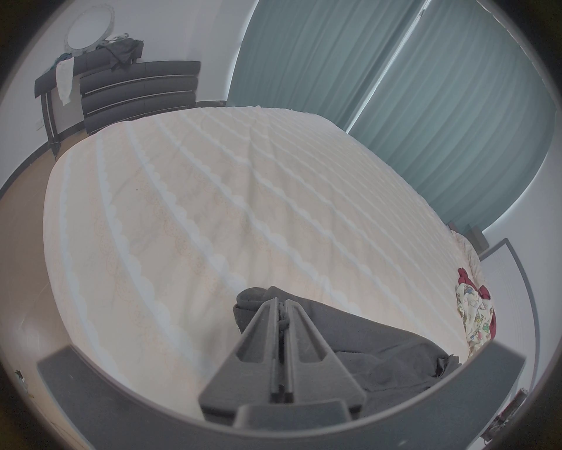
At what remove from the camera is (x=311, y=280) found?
0.184 metres

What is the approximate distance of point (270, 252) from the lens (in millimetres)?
187

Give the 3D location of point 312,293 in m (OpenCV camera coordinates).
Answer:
(0.039, 0.083, 0.174)

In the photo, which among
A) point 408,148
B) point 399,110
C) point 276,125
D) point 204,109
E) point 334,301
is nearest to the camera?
point 334,301

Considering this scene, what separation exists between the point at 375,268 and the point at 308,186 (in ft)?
0.673

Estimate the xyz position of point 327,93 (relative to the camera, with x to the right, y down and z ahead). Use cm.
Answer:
(43.8, -121.8, 109.6)

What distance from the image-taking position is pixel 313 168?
1.218 feet

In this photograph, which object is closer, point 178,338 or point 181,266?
point 178,338

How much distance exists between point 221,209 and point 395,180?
3.151 ft

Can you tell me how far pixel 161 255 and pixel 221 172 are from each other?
163mm

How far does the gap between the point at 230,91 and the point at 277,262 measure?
2.346 metres

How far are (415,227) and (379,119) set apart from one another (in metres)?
1.129

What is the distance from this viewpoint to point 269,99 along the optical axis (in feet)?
4.620

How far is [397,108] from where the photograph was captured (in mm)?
864

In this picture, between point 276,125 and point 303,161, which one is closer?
point 303,161

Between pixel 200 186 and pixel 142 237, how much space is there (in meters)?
0.106

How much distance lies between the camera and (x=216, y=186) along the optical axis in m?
0.217

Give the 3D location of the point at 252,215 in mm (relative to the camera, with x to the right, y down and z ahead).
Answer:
(-40, -13, 210)

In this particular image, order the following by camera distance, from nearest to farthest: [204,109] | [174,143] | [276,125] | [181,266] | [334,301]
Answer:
[181,266]
[334,301]
[174,143]
[204,109]
[276,125]

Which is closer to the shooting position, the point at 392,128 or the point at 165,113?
the point at 165,113

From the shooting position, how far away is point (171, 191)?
182mm

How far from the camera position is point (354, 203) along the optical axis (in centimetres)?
34.4

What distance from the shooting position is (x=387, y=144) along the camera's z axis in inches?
42.54
